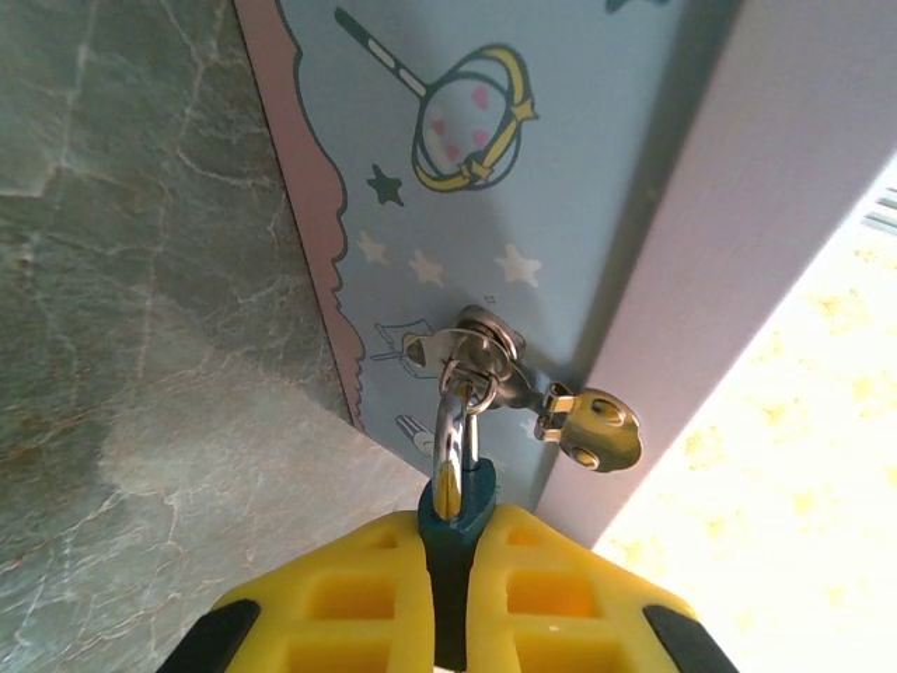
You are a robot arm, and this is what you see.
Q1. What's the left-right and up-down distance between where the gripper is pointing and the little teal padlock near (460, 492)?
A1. 0.1 inches right and 0.7 inches up

